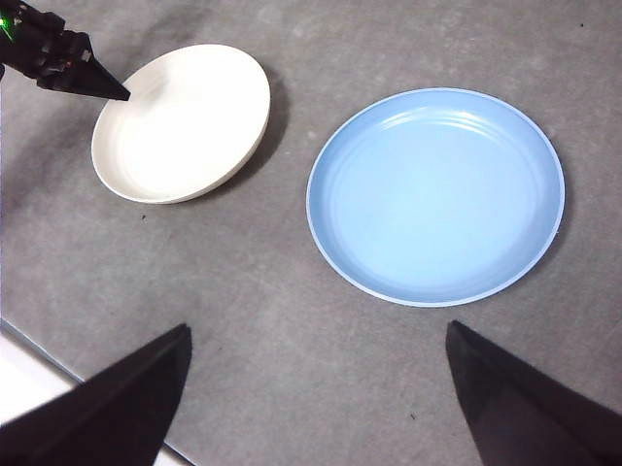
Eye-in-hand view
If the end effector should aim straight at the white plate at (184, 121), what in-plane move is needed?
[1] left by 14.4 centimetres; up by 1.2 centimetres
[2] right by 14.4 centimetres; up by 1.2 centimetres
[1]
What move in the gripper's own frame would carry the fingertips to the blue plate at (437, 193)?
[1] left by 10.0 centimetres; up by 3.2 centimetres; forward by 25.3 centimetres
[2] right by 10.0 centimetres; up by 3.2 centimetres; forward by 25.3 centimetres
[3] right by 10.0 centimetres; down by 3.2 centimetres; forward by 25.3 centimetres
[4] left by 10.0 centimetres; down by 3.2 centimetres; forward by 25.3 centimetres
[3]
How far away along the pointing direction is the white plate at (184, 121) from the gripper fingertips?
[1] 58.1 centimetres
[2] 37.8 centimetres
[2]
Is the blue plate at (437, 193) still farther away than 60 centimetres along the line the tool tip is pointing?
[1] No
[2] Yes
[1]
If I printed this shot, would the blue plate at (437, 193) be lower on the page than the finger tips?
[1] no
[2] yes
[1]
